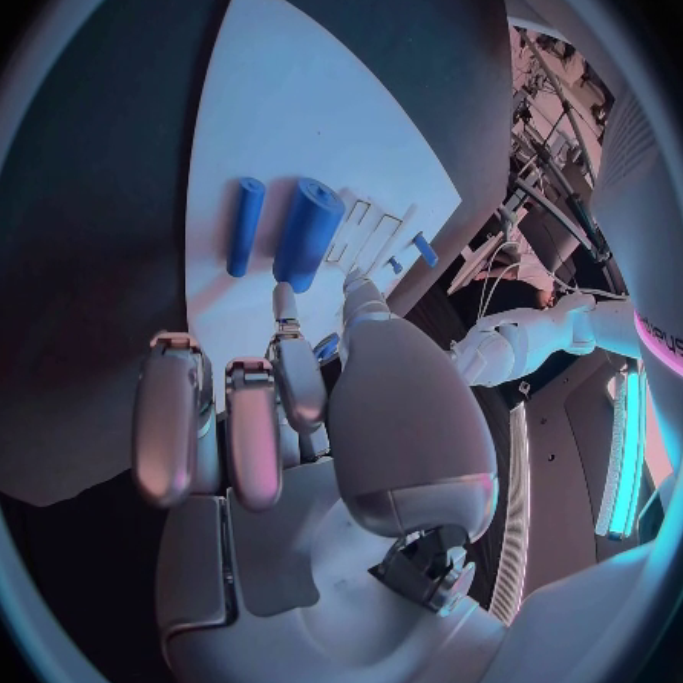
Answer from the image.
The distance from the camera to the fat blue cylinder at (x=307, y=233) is 4.5 in.
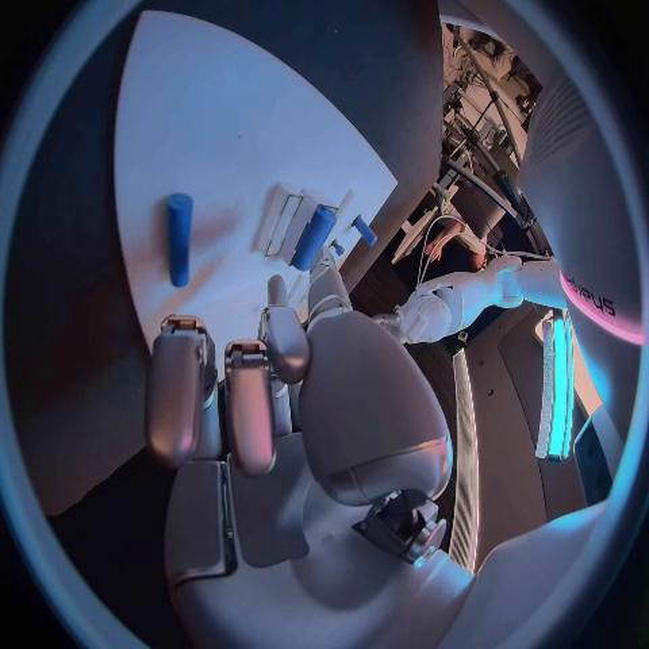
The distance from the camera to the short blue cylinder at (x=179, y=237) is 3.1 in.
